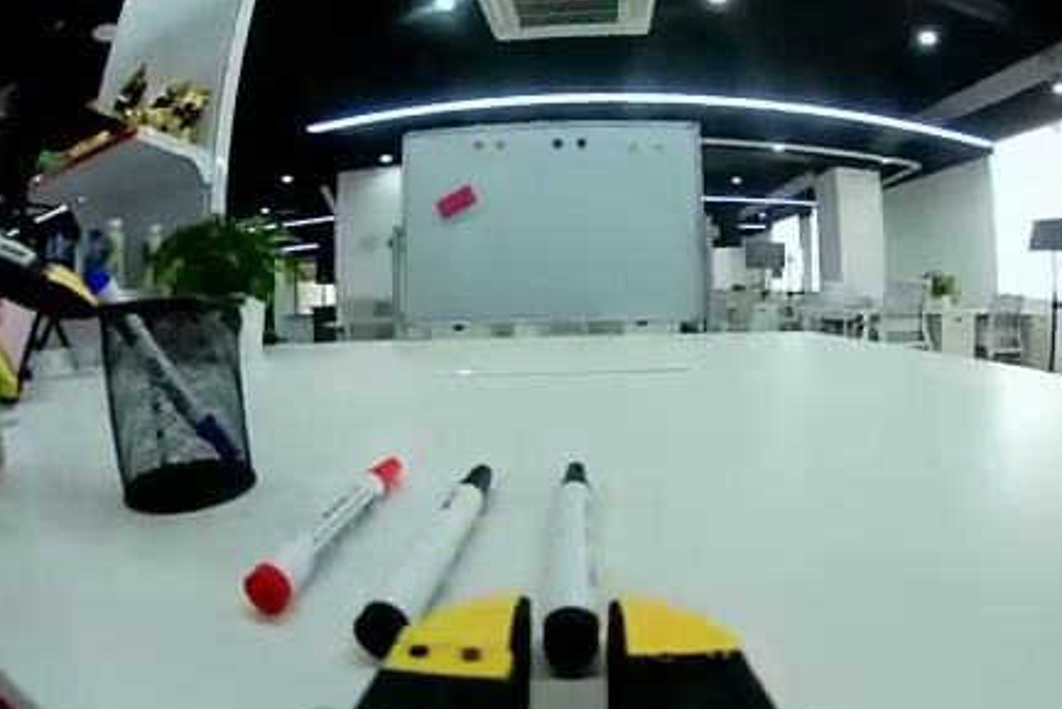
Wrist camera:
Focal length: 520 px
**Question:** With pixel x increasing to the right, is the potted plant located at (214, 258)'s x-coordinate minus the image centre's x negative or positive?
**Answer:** negative

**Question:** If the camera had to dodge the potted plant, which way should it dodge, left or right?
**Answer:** right

